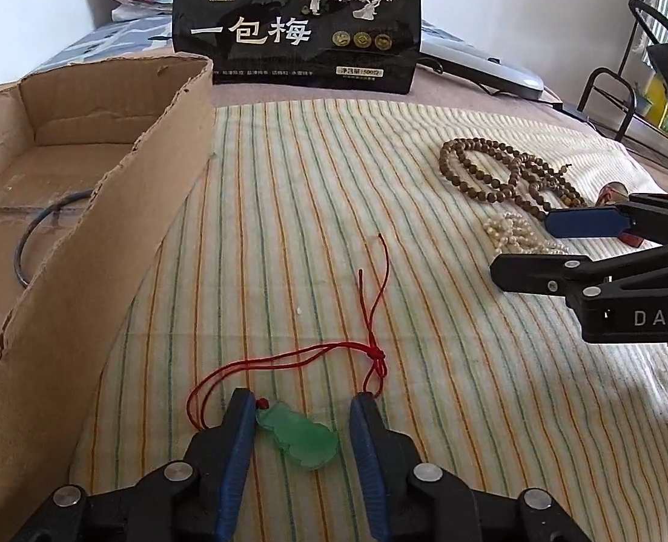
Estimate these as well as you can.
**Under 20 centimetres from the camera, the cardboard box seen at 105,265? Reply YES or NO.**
YES.

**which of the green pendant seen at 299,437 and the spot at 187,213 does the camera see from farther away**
The spot at 187,213 is further.

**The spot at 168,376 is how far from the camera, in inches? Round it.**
It's 5 inches away.

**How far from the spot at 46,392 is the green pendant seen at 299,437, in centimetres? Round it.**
Somewhere around 8 centimetres.

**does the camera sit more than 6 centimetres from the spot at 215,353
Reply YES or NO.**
YES.

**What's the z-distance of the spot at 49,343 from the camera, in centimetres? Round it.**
Approximately 7 centimetres.

